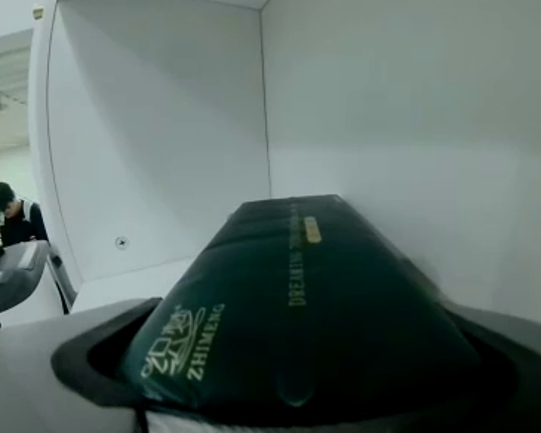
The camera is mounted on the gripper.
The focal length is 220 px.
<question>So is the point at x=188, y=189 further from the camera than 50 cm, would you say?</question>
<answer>no</answer>
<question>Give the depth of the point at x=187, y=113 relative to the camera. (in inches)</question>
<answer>8.4 in</answer>
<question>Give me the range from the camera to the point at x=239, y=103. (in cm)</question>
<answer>23.4 cm</answer>
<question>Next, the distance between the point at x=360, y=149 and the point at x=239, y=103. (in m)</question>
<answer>0.157 m</answer>
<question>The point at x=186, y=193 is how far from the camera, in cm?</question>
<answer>23.4 cm</answer>
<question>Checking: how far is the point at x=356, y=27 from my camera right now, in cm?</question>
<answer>11.5 cm</answer>
